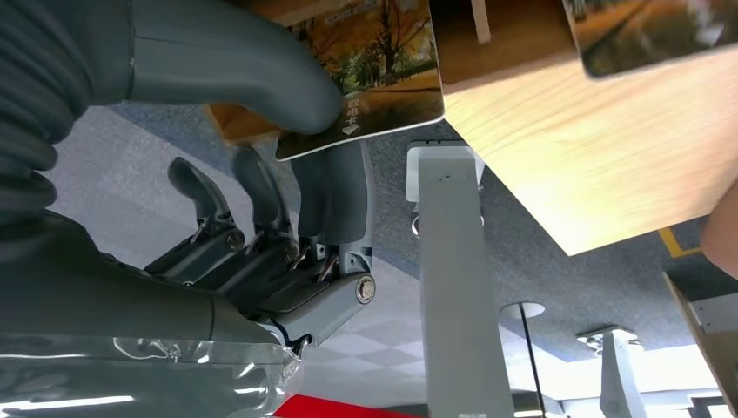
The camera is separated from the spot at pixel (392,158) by 143 cm.
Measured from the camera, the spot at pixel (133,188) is 156 cm away.
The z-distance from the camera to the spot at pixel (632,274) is 217 cm.
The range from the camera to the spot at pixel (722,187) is 36 cm.
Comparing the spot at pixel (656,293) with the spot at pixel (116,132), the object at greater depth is the spot at pixel (656,293).
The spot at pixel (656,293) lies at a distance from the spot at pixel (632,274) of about 38 cm.
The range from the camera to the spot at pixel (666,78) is 27 cm.
